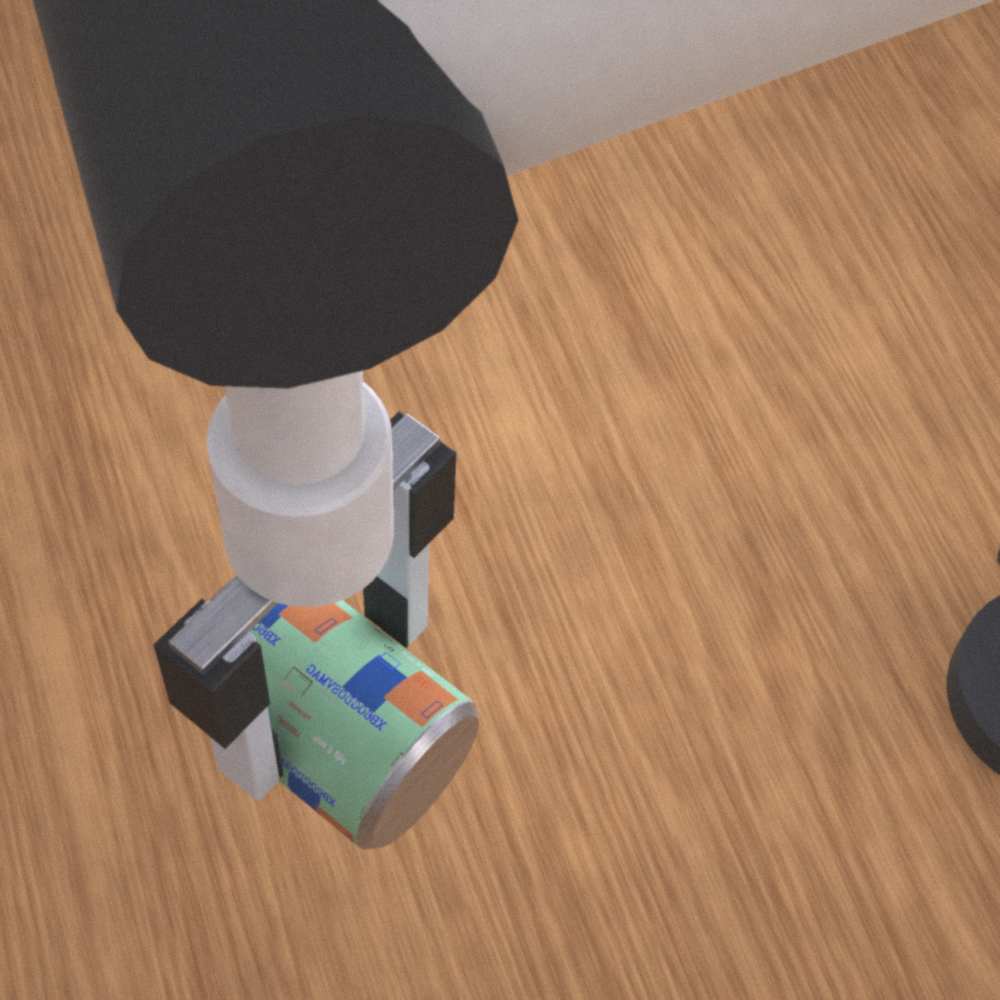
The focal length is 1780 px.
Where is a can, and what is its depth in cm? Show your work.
Location: (360, 720)
Opposite edges: (287, 787), (398, 644)
Size in the image = sqrt((398 - 287)^2 + (787 - 644)^2) = 181 px
Physical size ≈ 7.2 cm
Depth = focal length * physical size / size in the image = 1780 * 7.2 / 181 = 70.8 cm
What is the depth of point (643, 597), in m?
1.093
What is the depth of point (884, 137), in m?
1.289
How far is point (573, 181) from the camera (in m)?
1.257
